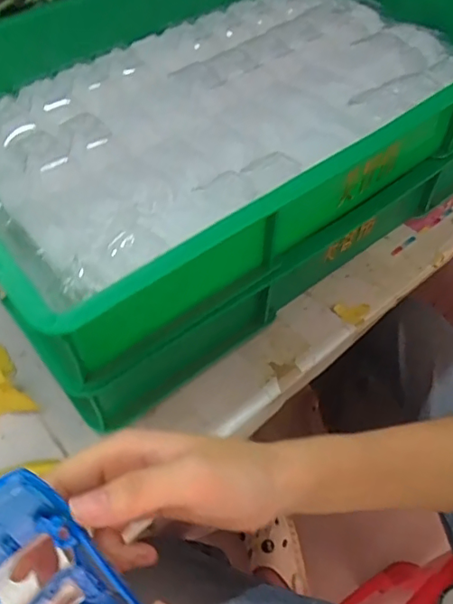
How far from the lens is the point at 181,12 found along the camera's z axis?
577mm

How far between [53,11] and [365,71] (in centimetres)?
31.7

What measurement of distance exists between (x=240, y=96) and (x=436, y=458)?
1.188 ft

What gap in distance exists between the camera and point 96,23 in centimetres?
55.6

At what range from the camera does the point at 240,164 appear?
1.476ft

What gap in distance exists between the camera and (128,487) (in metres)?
0.215

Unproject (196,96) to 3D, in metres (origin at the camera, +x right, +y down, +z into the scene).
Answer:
(-0.030, -0.197, 0.517)

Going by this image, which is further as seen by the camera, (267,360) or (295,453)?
(267,360)

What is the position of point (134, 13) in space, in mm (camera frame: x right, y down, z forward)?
(-98, -301, 560)

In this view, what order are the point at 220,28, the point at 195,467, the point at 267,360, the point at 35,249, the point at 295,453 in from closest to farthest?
the point at 195,467 → the point at 295,453 → the point at 35,249 → the point at 267,360 → the point at 220,28

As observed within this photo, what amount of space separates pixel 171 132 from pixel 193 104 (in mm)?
49

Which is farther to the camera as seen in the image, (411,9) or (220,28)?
(411,9)

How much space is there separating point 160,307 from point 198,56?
1.041 ft

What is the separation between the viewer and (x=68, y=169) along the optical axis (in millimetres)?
454

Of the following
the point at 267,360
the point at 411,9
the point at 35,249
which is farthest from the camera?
the point at 411,9

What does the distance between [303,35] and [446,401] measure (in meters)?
0.442

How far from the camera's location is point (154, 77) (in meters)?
0.532

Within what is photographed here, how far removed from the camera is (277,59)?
53.8 centimetres

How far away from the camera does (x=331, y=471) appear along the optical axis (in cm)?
26.7

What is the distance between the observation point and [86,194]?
1.427 feet

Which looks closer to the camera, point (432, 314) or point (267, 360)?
point (267, 360)

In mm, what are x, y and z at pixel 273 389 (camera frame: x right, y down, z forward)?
(37, 70, 434)

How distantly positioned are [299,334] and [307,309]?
0.025 meters
